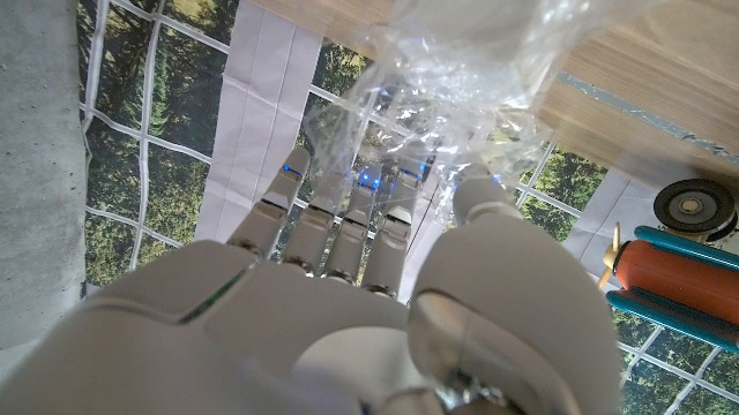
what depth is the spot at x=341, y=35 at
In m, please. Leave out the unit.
0.381
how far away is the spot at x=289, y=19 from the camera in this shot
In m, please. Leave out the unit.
0.421
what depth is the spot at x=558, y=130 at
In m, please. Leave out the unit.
0.365
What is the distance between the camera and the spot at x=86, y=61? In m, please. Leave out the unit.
0.481
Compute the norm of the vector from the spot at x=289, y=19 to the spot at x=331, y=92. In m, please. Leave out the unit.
0.120
